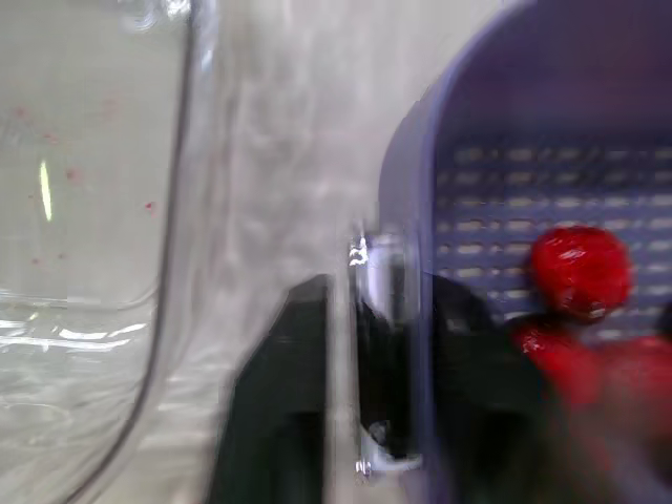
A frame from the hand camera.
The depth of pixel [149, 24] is 0.121m.
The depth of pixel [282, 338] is 0.073m.
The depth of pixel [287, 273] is 0.135m.
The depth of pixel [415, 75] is 0.127m.
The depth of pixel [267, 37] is 0.125m.
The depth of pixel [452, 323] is 0.072m.
